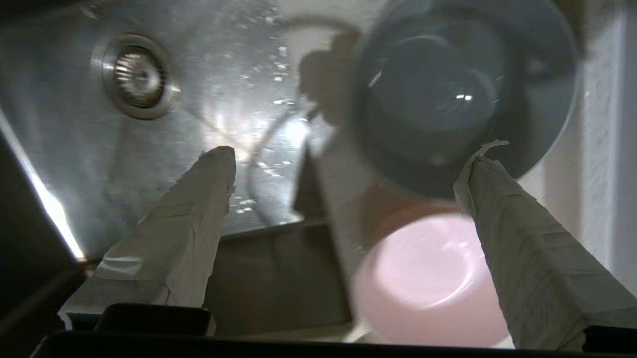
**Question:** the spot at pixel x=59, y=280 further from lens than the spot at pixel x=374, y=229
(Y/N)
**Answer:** Y

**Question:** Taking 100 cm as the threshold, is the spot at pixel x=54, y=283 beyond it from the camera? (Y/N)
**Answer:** N

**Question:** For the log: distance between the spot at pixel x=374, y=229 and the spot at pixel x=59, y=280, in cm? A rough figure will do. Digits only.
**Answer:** 54

